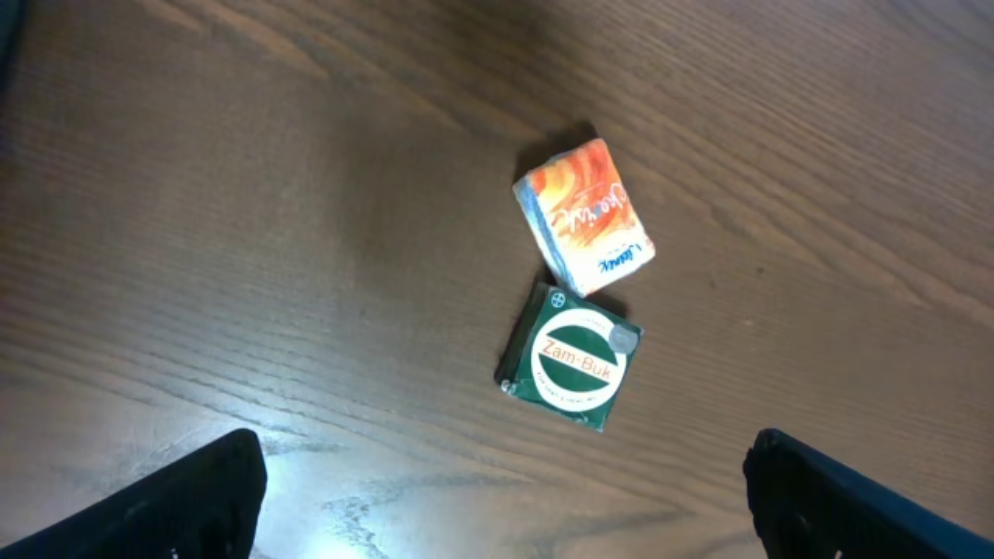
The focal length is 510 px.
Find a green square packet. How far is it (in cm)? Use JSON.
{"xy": [575, 343], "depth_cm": 26.9}
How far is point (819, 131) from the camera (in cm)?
35.0
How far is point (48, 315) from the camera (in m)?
0.223
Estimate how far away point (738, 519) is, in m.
0.332
